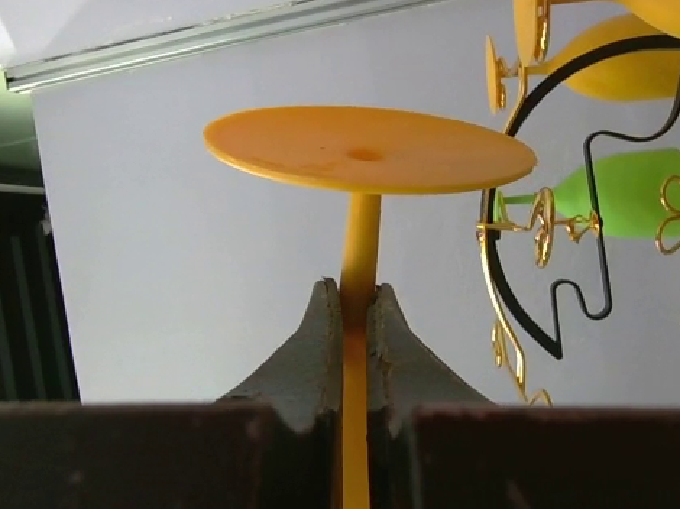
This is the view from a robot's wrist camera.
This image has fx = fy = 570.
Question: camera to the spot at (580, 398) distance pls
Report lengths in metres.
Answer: 0.783 metres.

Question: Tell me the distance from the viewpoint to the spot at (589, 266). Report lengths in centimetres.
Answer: 76.7 centimetres.

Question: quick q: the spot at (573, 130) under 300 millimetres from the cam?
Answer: No.

